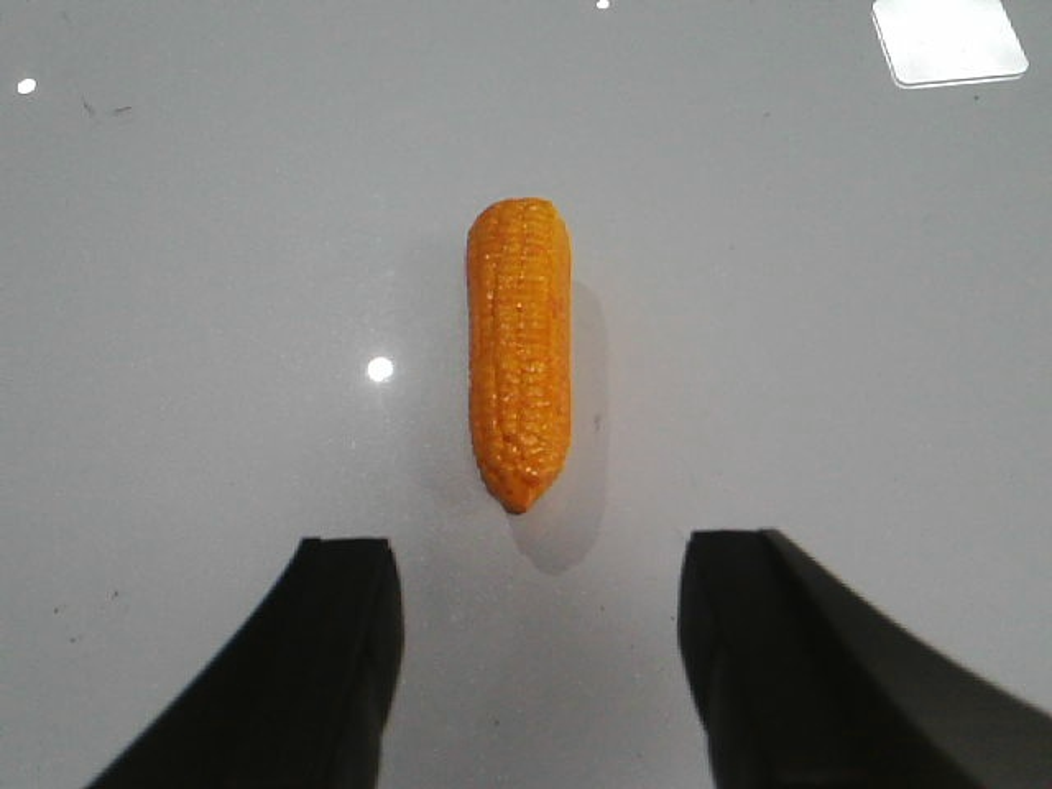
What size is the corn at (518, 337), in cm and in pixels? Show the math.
Physical size ≈ 12.8 cm
Edges: (518, 199), (518, 512)
Size in the image = 512 − 199 = 313 px
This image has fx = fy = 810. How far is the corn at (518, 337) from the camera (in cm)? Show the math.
Depth = focal length × physical size / size in the image = 810 × 12.8 / 313 = 33.1 cm
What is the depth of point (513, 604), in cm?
30.0
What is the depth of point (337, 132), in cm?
42.7
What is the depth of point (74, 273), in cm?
39.7
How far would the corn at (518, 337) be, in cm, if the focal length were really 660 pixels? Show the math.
Depth = focal length × physical size / size in the image = 660 × 12.8 / 313 = 27.0 cm
